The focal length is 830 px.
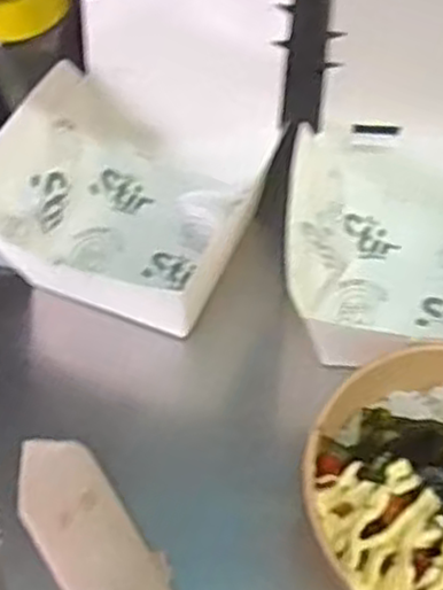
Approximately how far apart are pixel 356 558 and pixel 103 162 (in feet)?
1.00

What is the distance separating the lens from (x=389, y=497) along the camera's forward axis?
377 mm

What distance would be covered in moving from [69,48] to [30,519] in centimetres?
28.0

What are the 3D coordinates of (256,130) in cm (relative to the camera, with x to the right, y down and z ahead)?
(2.1, -9.7, 48.7)

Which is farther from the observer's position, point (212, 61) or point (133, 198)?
point (133, 198)

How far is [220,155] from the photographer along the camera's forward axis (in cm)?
51.7

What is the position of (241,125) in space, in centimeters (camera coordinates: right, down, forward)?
(1.2, -10.1, 49.3)

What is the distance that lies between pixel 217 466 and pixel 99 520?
0.470 feet

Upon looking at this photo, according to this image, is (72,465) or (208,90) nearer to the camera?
(72,465)

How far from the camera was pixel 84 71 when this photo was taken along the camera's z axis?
0.52m

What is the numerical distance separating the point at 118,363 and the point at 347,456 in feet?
0.52

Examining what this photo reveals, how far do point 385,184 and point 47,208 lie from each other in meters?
0.21

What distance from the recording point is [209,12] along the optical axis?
465 millimetres

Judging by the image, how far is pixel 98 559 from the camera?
0.40 meters

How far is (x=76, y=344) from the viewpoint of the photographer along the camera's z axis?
1.617ft

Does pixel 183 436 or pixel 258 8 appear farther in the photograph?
pixel 183 436

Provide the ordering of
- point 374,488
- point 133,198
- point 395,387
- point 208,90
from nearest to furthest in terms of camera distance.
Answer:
point 374,488 → point 395,387 → point 208,90 → point 133,198

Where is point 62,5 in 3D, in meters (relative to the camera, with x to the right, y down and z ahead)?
(-0.096, -0.174, 0.499)

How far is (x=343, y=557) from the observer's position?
0.36m

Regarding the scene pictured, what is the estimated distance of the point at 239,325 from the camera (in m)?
0.53

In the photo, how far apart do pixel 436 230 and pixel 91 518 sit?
273mm

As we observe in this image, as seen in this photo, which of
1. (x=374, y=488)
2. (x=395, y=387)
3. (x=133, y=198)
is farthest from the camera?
(x=133, y=198)

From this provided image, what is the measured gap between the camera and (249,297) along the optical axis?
53.1 cm
